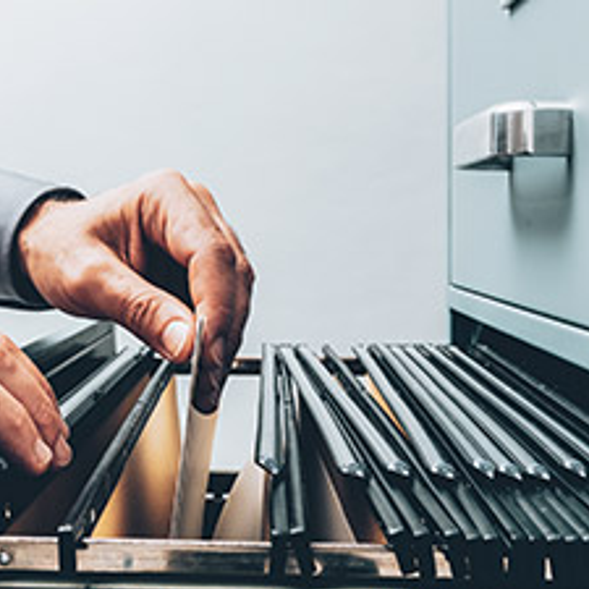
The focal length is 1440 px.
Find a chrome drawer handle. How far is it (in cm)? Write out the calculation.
Location: (511, 134)
Endpoints: (451, 147), (571, 121)
Apparent span = sqrt((571 - 451)^2 + (147 - 121)^2) = 123 px
Physical span: about 6.3 cm
Depth = focal length * physical span / apparent span = 1440 * 6.3 / 123 = 73.8 cm
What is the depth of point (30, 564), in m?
0.551
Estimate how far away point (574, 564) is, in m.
0.543
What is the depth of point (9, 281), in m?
0.906
